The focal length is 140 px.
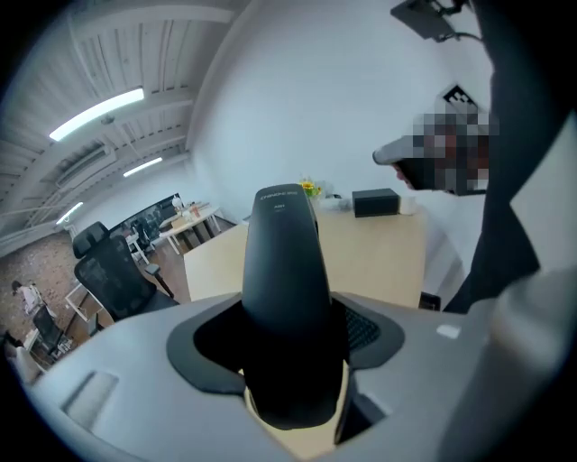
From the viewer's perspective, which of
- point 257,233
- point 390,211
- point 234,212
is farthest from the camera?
point 234,212

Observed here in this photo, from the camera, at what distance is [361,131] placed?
0.604 meters

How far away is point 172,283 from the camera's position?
163.2 cm

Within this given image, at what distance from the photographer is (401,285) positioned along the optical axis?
25.9 centimetres

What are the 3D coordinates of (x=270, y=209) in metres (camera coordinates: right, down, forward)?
(-0.015, -0.016, 0.112)

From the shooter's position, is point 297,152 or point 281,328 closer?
point 281,328

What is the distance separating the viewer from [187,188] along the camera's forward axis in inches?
150.88

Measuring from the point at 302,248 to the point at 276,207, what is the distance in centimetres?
4.0

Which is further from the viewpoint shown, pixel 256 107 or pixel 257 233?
pixel 256 107

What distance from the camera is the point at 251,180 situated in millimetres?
1651

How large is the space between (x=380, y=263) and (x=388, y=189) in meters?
0.442

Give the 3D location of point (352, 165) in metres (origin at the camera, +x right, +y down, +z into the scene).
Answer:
(0.387, -0.387, 0.737)

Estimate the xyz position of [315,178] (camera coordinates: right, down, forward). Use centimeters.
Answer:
(19.7, -38.8, 98.4)

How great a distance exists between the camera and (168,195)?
327.6 cm

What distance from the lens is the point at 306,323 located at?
0.077 m

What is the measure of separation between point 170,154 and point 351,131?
518.8 cm

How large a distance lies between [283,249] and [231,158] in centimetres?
214.5

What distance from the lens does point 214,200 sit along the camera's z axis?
11.055ft

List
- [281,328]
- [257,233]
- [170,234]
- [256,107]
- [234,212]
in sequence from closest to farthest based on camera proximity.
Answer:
[281,328]
[257,233]
[256,107]
[170,234]
[234,212]

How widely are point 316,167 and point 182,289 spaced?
2188 millimetres

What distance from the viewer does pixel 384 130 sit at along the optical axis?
1.701ft

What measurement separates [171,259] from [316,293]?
132.11 inches

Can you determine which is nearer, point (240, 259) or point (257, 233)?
point (257, 233)
